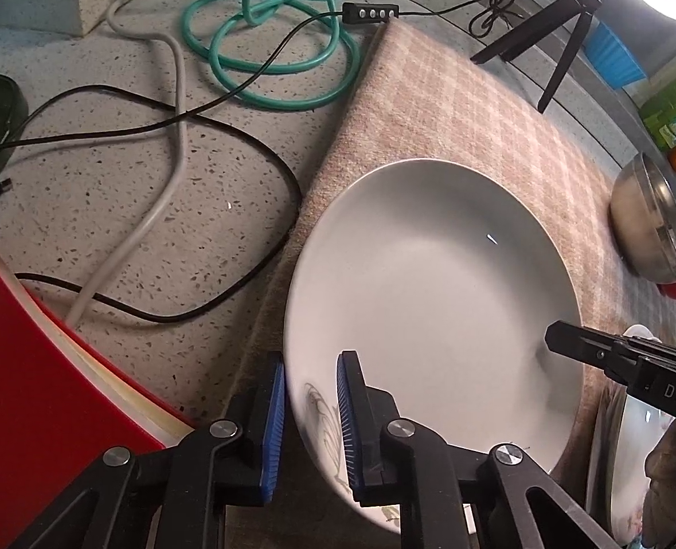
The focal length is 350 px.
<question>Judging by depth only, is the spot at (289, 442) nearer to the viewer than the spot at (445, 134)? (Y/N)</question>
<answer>Y</answer>
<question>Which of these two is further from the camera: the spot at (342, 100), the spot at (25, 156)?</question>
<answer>The farther one is the spot at (342, 100).</answer>
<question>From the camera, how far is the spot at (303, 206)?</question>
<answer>It's 0.164 m away.</answer>
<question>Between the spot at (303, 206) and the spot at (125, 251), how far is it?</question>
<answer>I get 0.090 m.</answer>
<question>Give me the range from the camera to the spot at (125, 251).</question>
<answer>Depth: 0.148 m.</answer>
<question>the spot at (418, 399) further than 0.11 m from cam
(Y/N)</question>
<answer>Y</answer>
